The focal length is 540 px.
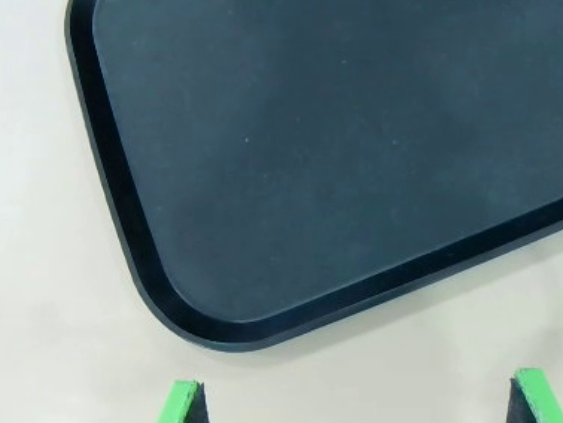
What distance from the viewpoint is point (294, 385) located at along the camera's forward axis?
0.276m

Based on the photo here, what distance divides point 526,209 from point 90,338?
255 millimetres

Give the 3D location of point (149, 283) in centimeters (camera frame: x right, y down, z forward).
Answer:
(-7.1, 3.8, 28.2)

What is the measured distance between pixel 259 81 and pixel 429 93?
0.091 metres

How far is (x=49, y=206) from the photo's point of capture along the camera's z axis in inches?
12.36

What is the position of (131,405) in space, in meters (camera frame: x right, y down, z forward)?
(-0.090, 0.111, 0.294)

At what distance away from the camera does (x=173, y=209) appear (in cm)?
29.3

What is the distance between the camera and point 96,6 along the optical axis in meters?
0.316

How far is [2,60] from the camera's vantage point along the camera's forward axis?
1.093ft

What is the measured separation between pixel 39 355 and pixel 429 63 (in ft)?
0.942

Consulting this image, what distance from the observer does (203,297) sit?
11.26 inches

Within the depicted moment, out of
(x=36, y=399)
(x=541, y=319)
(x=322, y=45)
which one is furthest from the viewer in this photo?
(x=36, y=399)

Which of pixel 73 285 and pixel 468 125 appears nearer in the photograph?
pixel 468 125

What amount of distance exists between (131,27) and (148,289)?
6.15 inches

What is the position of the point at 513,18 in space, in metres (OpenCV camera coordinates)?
(0.124, -0.109, 0.266)

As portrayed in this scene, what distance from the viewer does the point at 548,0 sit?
0.262 m

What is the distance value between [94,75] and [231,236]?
0.427ft

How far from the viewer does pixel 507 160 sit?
261 millimetres

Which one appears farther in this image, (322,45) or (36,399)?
(36,399)

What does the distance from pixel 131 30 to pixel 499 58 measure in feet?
0.701

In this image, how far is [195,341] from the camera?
0.272 meters

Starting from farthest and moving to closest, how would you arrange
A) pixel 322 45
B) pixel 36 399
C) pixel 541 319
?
pixel 36 399, pixel 322 45, pixel 541 319

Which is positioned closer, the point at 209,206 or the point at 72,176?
the point at 209,206
